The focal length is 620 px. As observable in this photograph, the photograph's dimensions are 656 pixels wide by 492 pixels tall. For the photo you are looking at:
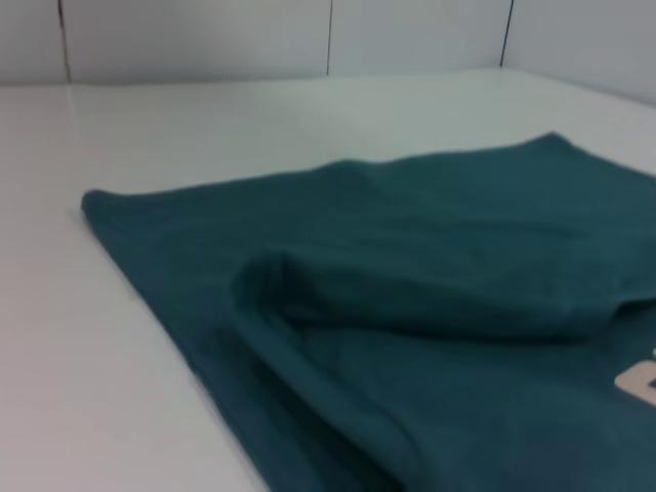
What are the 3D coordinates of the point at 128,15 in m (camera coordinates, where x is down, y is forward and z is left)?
(-0.316, 0.847, 0.258)

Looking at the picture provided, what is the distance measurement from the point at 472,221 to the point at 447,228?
2.8 centimetres

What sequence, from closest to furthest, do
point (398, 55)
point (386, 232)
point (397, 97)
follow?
point (386, 232), point (397, 97), point (398, 55)

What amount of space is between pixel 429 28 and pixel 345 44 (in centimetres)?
17.2

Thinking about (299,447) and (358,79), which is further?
(358,79)

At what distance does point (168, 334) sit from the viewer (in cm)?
34.3

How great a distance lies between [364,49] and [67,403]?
0.875 m

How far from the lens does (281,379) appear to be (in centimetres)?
30.5

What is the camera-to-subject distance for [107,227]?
45.3 centimetres

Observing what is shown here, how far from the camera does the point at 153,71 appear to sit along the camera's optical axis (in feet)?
2.920

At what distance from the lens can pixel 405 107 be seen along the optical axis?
0.866 meters

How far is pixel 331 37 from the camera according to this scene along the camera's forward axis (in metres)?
1.004

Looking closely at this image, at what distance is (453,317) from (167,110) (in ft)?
1.799

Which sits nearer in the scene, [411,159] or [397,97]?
[411,159]

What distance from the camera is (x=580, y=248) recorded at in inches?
18.35

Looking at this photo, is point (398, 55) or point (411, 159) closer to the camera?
point (411, 159)

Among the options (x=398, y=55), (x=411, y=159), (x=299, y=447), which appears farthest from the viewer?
(x=398, y=55)

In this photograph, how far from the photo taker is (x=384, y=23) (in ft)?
3.422

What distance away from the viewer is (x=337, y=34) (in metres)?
1.008

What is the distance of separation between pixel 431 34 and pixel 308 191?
0.673m

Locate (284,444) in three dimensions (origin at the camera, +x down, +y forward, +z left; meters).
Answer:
(0.083, 0.268, 0.016)

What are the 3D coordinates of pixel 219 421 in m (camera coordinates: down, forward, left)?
(0.078, 0.284, 0.046)
